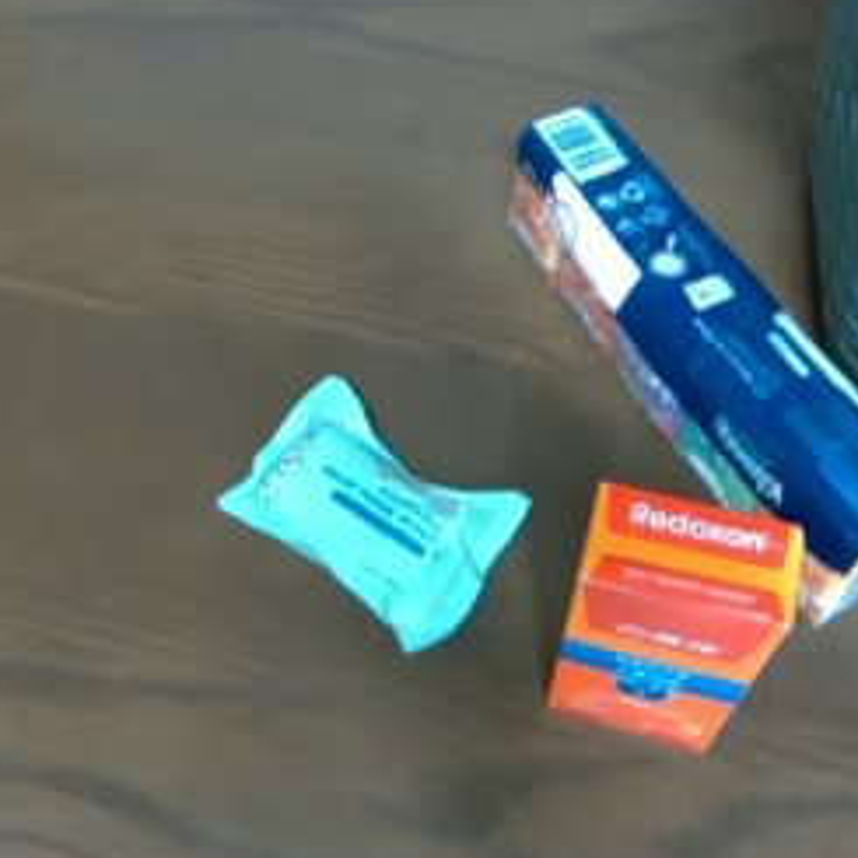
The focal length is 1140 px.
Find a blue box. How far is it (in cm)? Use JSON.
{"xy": [789, 446], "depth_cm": 47.1}
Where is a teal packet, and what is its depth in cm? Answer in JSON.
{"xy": [407, 541], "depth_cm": 48.6}
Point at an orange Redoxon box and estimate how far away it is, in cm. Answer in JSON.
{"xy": [688, 583], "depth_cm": 36.2}
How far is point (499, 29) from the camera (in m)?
0.737
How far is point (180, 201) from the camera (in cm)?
65.4
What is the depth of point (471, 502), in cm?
49.9
